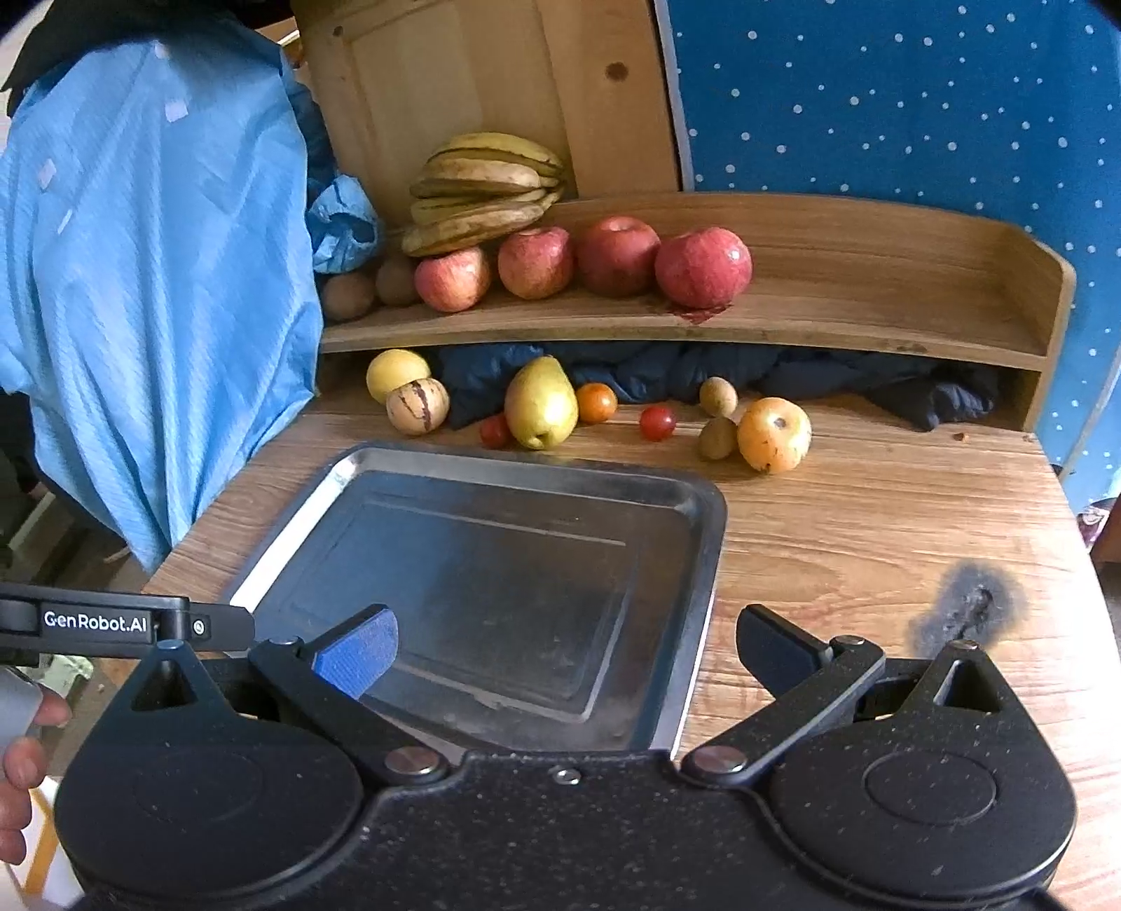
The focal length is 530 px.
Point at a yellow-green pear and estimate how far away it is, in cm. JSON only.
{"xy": [541, 401], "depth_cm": 35.2}
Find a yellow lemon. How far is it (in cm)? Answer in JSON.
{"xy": [398, 373], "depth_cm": 42.8}
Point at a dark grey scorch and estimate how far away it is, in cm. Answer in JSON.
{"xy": [971, 610], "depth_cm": 20.9}
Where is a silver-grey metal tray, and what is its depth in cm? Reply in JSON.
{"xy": [533, 491], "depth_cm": 34.2}
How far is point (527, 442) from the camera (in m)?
0.36
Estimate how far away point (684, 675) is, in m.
0.22
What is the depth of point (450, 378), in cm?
42.4
